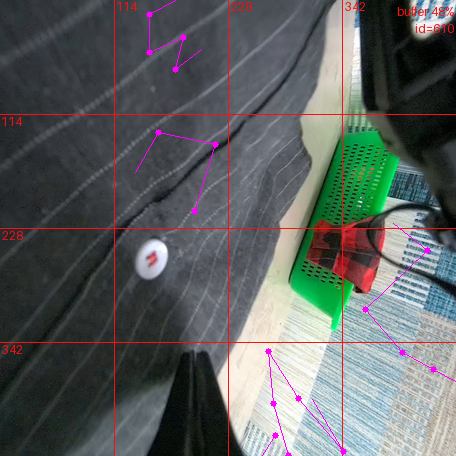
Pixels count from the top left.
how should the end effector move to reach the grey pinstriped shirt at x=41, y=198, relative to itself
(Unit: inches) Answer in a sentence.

For the tool tip to get to the grey pinstriped shirt at x=41, y=198, move it 1.2 inches left, 2.7 inches up and 0.6 inches back.

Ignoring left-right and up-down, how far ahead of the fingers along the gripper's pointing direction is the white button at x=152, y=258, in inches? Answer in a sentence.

Along where the gripper points, the separation between its tips and the white button at x=152, y=258 is 0.3 inches.

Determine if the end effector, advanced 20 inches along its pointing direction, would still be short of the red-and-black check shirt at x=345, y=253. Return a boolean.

false

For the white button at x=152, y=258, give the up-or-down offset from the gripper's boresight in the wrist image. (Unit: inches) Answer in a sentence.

Looking through the wrist camera, the vertical separation between the gripper's forward line and the white button at x=152, y=258 is 1.6 inches up.

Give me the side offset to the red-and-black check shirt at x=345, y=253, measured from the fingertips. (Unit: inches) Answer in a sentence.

I need to move sideways to line up with the red-and-black check shirt at x=345, y=253, and the move is 9.6 inches right.

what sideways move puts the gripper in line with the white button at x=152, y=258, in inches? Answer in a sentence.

The left-right offset of the white button at x=152, y=258 with respect to the end effector is 0.5 inches left.

